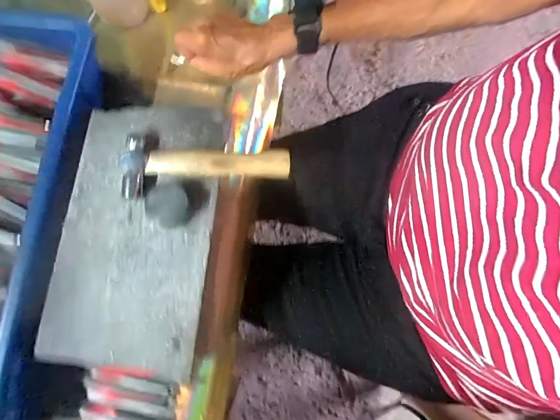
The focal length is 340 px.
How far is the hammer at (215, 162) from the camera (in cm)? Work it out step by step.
Edges: (120, 165), (290, 165)
Real span parallel to the image plane ≈ 15.5 cm
Span in pixels = 290 - 120 = 170 px
Distance from the camera = focal length × real span / span in pixels = 340 × 15.5 / 170 = 31.0 cm
